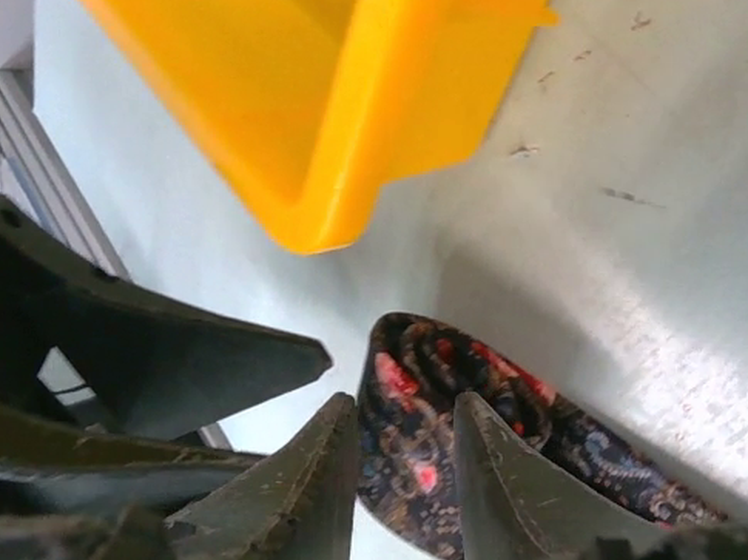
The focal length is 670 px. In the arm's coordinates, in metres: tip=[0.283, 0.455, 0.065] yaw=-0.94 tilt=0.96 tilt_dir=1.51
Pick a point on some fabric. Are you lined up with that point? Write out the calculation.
Fabric: pixel (431, 364)
Going straight down, the gripper lands at: (552, 342)
Offset right in the image ≈ -0.025 m
Offset up in the image ≈ -0.007 m
Image right, in the arm's axes = (cos(yaw), sin(yaw)) = (cos(-0.94), sin(-0.94)) = (0.590, -0.808)
Image up, in the arm's axes = (-sin(yaw), cos(yaw)) = (0.808, 0.590)
Move = offset right × image right + offset up × image up = -0.025 × (0.590, -0.808) + (-0.007) × (0.808, 0.590) = (-0.020, 0.016) m
Goal = tip + move = (0.283, 0.455) + (-0.020, 0.016) = (0.263, 0.471) m
Length of the move = √((-0.020)² + 0.016²) = 0.026 m
Lined up (within 0.02 m)? 0.026 ≥ 0.02, so no
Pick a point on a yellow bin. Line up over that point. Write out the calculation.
Yellow bin: pixel (298, 84)
Going straight down, the gripper lands at: (552, 342)
Offset right in the image ≈ -0.070 m
Offset up in the image ≈ 0.069 m
Image right, in the arm's axes = (cos(yaw), sin(yaw)) = (cos(-0.94), sin(-0.94)) = (0.590, -0.808)
Image up, in the arm's axes = (-sin(yaw), cos(yaw)) = (0.808, 0.590)
Move = offset right × image right + offset up × image up = -0.070 × (0.590, -0.808) + 0.069 × (0.808, 0.590) = (0.014, 0.097) m
Goal = tip + move = (0.283, 0.455) + (0.014, 0.097) = (0.297, 0.552) m
Length of the move = √(0.014² + 0.097²) = 0.098 m
Lined up to begin with (within 0.02 m)? 0.098 ≥ 0.02, so no
